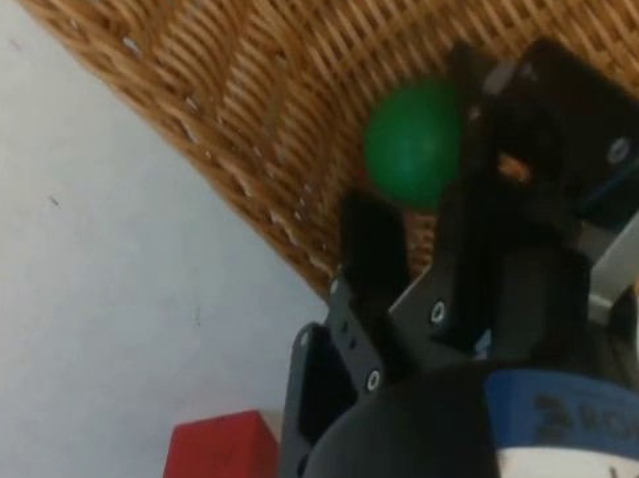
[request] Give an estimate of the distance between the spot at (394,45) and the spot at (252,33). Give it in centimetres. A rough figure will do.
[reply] 5
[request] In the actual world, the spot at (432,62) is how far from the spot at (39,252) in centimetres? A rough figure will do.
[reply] 19
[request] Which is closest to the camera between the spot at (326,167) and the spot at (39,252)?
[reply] spot at (326,167)
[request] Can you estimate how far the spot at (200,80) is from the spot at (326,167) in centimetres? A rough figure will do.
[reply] 6
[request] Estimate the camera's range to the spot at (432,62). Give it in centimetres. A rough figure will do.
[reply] 27
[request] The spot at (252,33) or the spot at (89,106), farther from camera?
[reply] spot at (89,106)
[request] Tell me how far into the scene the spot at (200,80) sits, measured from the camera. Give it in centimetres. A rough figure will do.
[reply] 24
